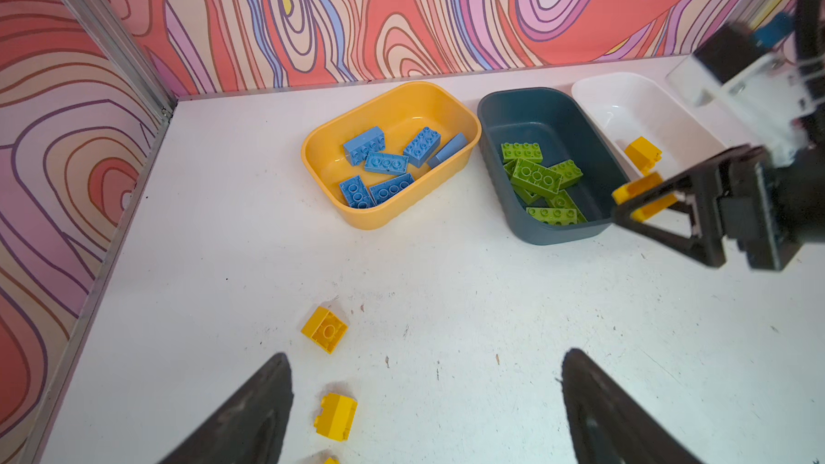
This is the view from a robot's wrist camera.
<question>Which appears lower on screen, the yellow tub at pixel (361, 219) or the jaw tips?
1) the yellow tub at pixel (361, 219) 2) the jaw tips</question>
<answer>2)</answer>
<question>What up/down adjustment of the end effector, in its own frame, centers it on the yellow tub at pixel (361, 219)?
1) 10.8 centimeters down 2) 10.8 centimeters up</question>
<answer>1)</answer>
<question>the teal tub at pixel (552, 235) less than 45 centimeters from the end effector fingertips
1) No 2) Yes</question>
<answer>2)</answer>
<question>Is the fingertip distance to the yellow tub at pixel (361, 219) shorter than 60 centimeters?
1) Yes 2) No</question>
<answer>1)</answer>
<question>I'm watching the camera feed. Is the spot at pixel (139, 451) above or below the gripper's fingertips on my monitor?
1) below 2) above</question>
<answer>1)</answer>
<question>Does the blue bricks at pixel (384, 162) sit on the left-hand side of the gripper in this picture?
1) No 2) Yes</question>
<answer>2)</answer>
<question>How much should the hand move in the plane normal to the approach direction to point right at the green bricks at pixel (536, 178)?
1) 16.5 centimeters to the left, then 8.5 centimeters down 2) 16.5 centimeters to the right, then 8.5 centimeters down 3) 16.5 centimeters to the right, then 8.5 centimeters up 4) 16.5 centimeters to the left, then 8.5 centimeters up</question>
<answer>2)</answer>
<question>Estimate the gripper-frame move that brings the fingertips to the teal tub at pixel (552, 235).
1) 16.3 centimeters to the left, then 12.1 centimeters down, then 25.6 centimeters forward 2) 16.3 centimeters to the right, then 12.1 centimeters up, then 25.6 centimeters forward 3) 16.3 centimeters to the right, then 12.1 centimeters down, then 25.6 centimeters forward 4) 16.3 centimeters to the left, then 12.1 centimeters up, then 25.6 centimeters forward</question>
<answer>3)</answer>
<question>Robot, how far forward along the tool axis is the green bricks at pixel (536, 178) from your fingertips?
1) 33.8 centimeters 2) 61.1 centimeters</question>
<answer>1)</answer>
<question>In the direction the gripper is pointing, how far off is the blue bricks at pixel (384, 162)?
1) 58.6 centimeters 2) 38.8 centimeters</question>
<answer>2)</answer>
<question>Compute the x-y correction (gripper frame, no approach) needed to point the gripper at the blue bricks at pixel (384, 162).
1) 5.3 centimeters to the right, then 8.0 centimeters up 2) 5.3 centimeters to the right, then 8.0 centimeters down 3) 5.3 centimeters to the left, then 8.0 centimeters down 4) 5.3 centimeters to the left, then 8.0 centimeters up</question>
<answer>3)</answer>
